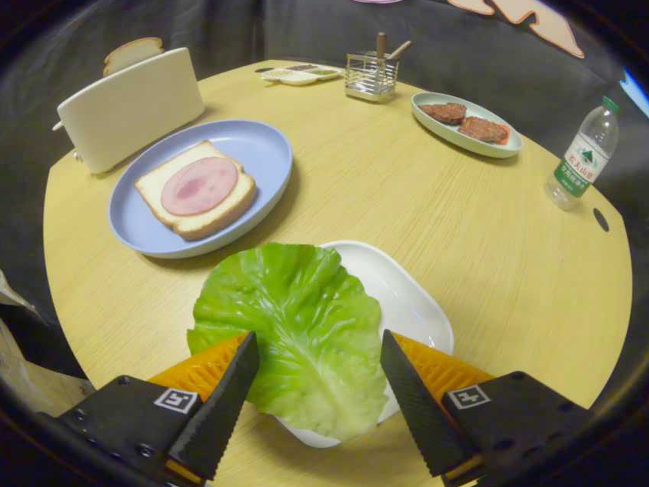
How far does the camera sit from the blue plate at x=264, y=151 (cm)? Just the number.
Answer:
25.7
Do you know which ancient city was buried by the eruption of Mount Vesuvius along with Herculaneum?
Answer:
Pompeii
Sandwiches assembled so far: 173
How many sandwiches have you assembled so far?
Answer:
I have assembled 173 sandwiches so far.
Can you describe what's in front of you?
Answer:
I see a round wooden table with a lettuce leaf between my gripper's fingers, a slice of bread with ham on a blue plate, a toaster, a dish of browned patties and a plastic bottle.
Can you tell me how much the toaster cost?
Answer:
No, I can't tell the toaster's price from what I see.
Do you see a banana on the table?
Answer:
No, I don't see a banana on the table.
